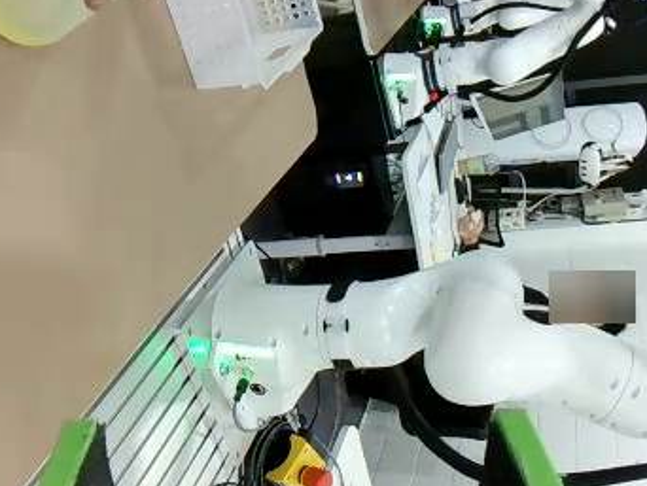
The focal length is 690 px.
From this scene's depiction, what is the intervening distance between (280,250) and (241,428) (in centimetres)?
137.1

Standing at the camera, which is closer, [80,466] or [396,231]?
[80,466]

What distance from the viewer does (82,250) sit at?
471 mm

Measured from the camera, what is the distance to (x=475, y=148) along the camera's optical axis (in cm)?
284.7

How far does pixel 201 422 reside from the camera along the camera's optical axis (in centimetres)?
85.5

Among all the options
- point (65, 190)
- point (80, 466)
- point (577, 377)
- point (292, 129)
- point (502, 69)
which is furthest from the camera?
point (502, 69)

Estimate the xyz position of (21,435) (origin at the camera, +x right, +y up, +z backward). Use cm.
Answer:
(-19.1, -12.3, -39.4)

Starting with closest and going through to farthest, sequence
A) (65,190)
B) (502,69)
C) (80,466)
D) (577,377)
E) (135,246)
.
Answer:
1. (80,466)
2. (65,190)
3. (135,246)
4. (577,377)
5. (502,69)

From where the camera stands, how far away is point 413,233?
205.0cm

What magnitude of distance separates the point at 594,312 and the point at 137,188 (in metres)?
2.250

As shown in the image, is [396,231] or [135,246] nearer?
[135,246]

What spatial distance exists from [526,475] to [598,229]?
4969mm

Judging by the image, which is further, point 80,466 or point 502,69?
point 502,69

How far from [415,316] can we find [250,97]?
0.327 meters

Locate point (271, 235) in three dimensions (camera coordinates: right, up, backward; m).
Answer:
(-0.215, 0.031, -2.830)

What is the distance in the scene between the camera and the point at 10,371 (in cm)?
39.2

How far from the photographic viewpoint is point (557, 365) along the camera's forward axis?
28.93 inches

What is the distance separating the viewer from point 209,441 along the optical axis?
0.870m

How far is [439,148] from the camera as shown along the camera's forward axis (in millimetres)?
2300

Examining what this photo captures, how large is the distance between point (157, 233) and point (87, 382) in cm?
15.2

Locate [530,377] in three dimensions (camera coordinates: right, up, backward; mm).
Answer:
(232, -150, -733)

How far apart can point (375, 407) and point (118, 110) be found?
3148 mm

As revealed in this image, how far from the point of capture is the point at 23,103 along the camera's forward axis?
420mm
